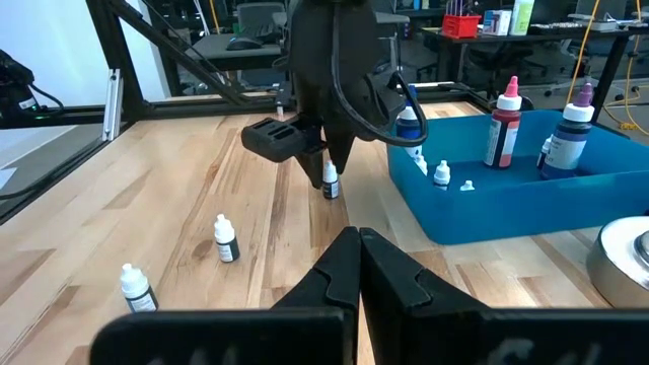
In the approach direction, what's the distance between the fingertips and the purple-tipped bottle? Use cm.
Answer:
27.8 cm
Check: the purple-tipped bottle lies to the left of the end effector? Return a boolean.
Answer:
False
